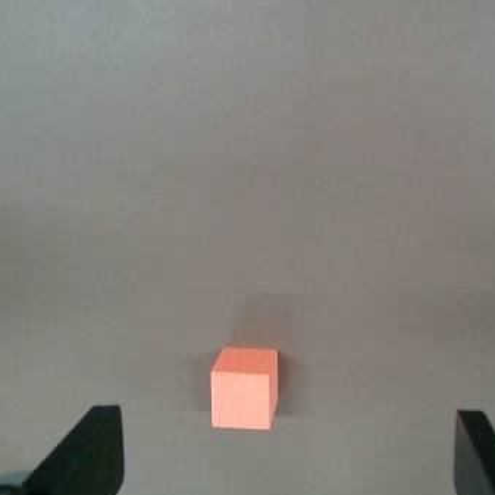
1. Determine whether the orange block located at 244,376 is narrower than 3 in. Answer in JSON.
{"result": true}
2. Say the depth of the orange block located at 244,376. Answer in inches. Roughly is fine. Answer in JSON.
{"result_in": 23}
